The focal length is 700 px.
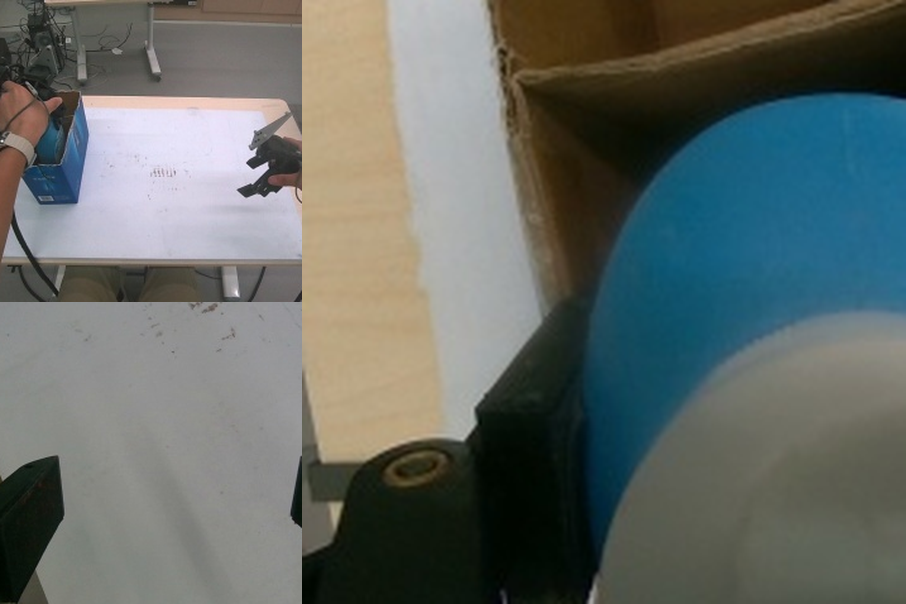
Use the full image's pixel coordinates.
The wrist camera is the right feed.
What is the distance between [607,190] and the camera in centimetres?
18.4

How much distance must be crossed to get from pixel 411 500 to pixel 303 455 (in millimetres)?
389

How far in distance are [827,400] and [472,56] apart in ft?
1.007

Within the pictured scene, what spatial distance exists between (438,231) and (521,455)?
0.917ft

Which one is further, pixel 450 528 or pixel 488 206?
pixel 488 206

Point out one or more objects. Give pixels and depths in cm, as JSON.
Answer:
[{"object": "white cap", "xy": [888, 494], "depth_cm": 4.9}]

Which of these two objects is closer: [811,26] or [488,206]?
[811,26]

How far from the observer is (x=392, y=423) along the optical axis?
1.237 feet

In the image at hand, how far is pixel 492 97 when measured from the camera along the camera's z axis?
0.324 metres

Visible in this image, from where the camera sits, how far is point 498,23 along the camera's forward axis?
0.142 meters

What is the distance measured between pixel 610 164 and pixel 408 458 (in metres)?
0.127

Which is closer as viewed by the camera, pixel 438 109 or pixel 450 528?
pixel 450 528

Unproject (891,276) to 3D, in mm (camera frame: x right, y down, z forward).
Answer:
(28, -2, 64)

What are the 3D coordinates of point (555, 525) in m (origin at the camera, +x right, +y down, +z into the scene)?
(-0.005, 0.023, 0.074)

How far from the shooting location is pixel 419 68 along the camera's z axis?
1.102ft

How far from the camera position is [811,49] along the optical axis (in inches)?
5.25

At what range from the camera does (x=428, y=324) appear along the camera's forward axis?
362mm

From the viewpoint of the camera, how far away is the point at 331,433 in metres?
0.391
